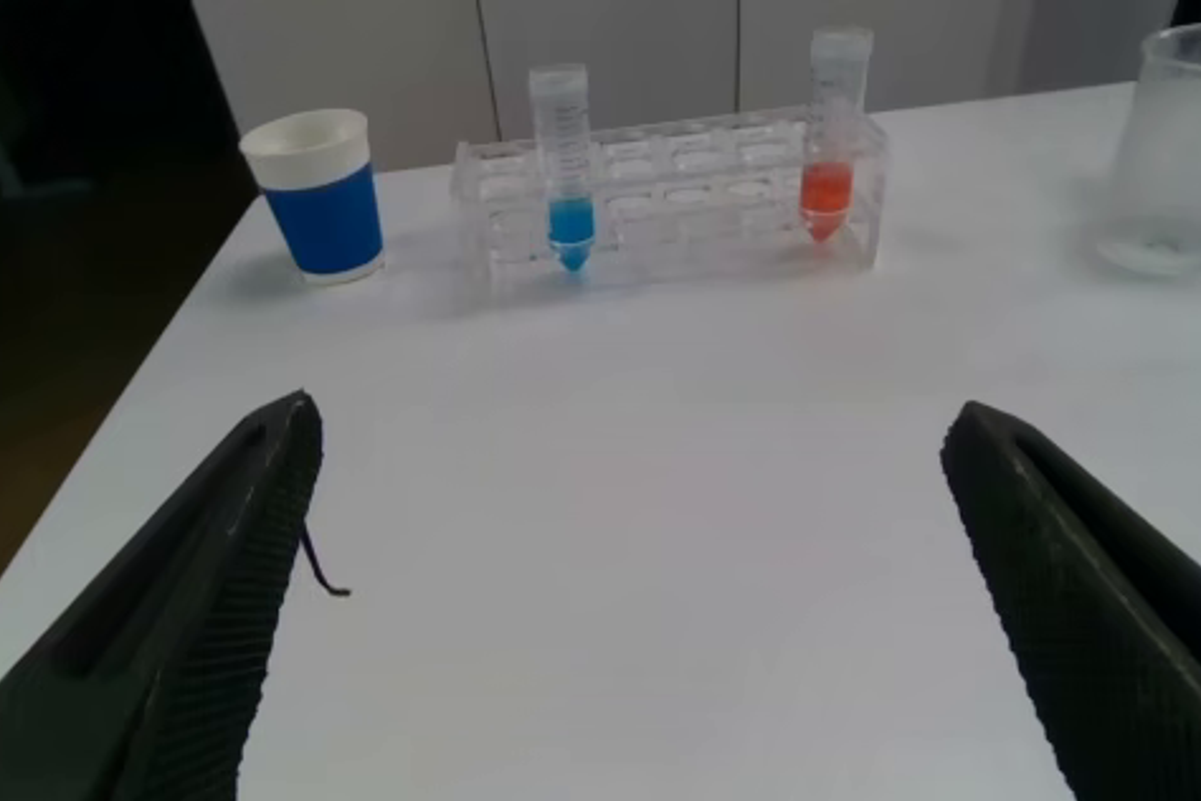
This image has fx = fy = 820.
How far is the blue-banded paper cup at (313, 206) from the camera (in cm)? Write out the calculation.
Physical size ≈ 10.8 cm
Opposite edges: (301, 114), (323, 283)
Apparent size = √((323 − 301)² + (283 − 114)²) = 170 px
Distance = focal length × physical size ÷ apparent size = 820 × 10.8 ÷ 170 = 52.1 cm
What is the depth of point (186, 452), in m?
0.414
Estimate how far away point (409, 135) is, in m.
1.315
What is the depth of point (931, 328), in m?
0.420
